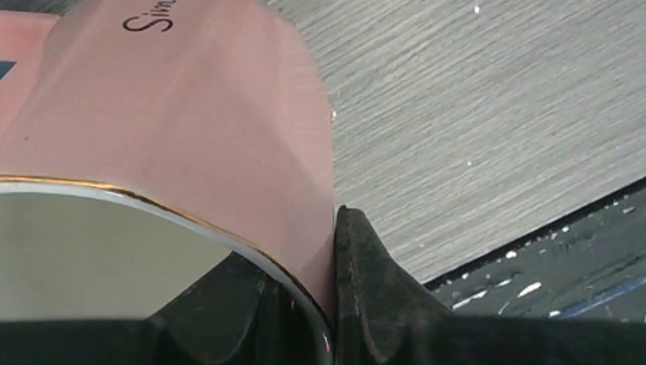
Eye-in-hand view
Would the surface at (337,251) be more than 0.2 m from the camera in this shot? Answer yes or no.
no

Would the surface at (578,232) be more than 0.48 m from the camera in this shot? Answer yes or no.
no

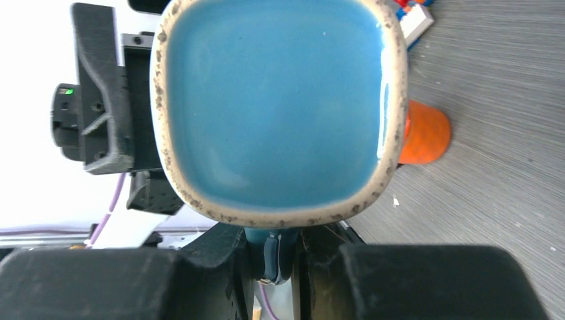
Would the surface at (483,41) be more than 0.7 m from the camera in this shot? Answer yes or no.
no

Would the surface at (46,85) be more than 0.3 m from the camera in this shot? Answer yes or no.
yes

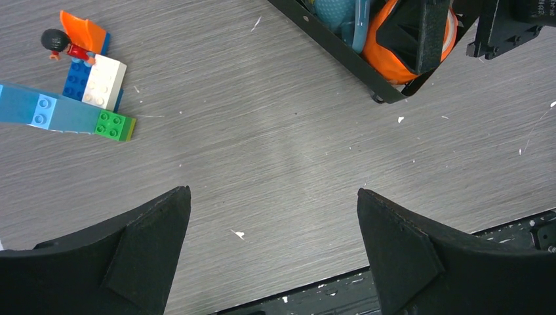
Would the surface at (59,209) be more than 0.7 m from the camera in this shot? Answer yes or no.
no

Would the surface at (516,172) be more than 0.7 m from the camera in this shot? Answer yes or no.
no

